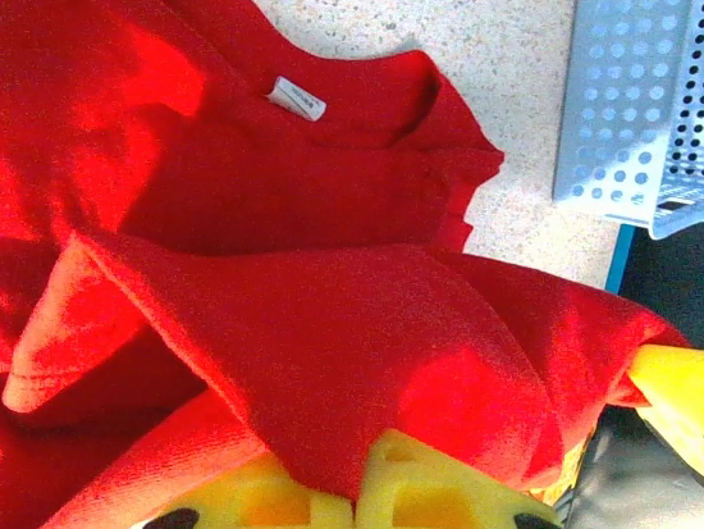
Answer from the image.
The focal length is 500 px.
1. Now find how far the white basket at column 654, row 96 is from the label at column 297, row 99. Round it.
~27 centimeters
2. Now find how far point column 270, row 361 is from point column 99, row 31. Round it.
~14 centimeters
3. Now find how far point column 236, row 39 is from point column 579, row 251. Round it.
~40 centimeters
4. Now find how far point column 222, row 203 is from point column 457, row 489. Round it.
~16 centimeters
5. Depth comparison between the label at column 297, row 99 and the white basket at column 654, row 96: which is farther?
The white basket
